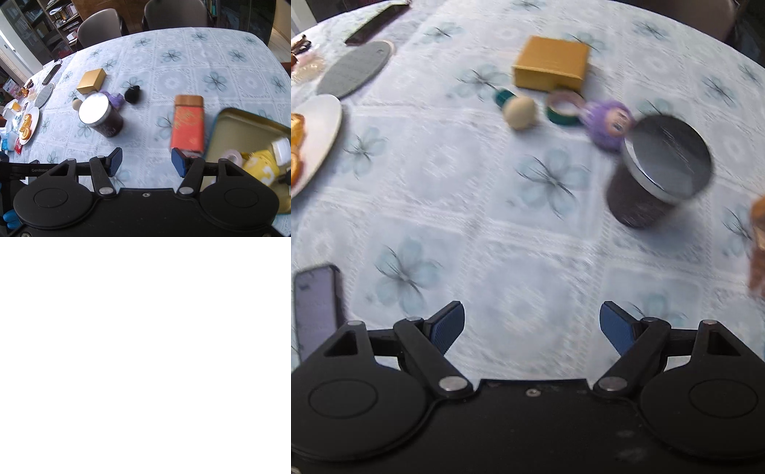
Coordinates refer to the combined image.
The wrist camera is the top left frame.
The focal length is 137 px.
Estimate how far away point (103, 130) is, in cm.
29.9
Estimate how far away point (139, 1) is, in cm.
106.0
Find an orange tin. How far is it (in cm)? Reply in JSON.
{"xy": [188, 126], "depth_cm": 23.7}
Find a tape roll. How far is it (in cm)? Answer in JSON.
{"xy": [232, 156], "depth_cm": 22.2}
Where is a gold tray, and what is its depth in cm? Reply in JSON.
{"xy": [242, 127], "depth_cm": 25.8}
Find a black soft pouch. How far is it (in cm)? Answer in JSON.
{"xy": [132, 94], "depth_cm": 34.9}
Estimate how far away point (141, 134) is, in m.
0.323
